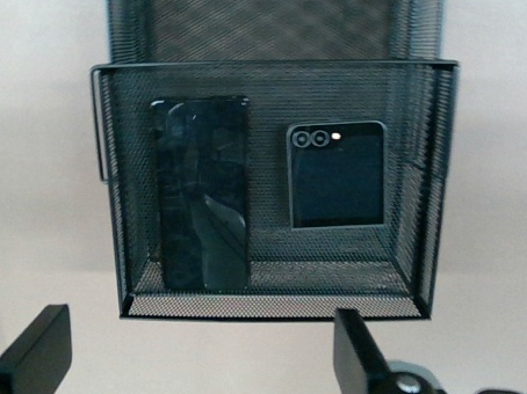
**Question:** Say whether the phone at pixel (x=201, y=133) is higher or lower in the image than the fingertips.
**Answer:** higher

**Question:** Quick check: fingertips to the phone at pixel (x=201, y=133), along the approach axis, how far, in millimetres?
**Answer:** 177 mm

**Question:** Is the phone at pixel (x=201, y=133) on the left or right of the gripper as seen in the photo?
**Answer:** left

